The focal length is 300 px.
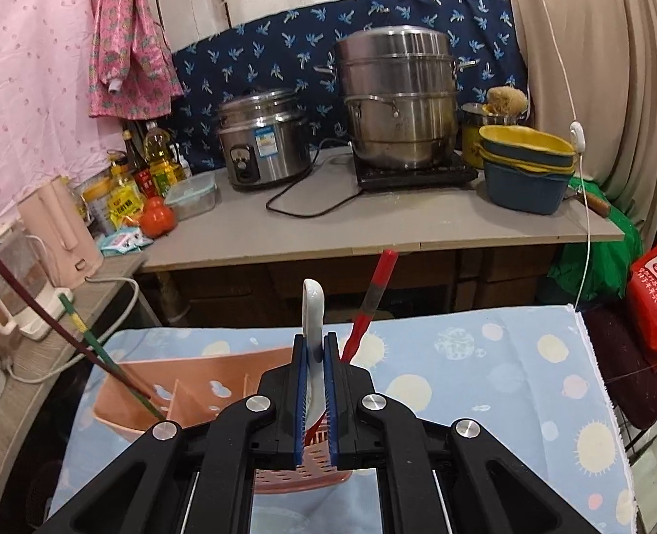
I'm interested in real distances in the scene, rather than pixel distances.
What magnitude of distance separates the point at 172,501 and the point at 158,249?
69.2 cm

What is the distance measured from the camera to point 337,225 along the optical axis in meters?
0.572

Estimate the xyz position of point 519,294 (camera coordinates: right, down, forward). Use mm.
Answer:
(515, 71, 696)

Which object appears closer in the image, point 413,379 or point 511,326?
point 413,379

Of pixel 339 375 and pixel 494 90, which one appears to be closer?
pixel 339 375

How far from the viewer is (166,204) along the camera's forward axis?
2.267 feet

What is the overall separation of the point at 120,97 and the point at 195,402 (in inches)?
41.04

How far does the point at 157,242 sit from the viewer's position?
66.2cm

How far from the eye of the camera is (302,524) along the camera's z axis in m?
0.200

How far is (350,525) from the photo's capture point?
0.194 m

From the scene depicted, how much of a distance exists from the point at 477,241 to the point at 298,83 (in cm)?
76.2

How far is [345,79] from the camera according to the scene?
1.889 ft

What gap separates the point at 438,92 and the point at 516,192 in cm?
25.9

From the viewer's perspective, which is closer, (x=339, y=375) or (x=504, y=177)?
(x=339, y=375)

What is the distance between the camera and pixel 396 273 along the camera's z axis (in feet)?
2.158

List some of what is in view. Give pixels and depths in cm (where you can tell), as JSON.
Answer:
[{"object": "counter", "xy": [363, 235], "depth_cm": 53.3}, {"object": "light blue sun-print cloth", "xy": [485, 381], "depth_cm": 29.1}, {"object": "basket", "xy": [197, 396], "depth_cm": 22.6}, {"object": "green chopstick", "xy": [90, 337], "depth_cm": 19.0}, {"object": "white ceramic spoon", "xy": [314, 303], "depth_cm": 11.4}, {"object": "red chopstick", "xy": [375, 298]}]

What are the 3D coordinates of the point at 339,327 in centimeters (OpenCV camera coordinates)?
(1.6, 8.2, 40.3)

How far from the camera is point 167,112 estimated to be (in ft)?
2.726
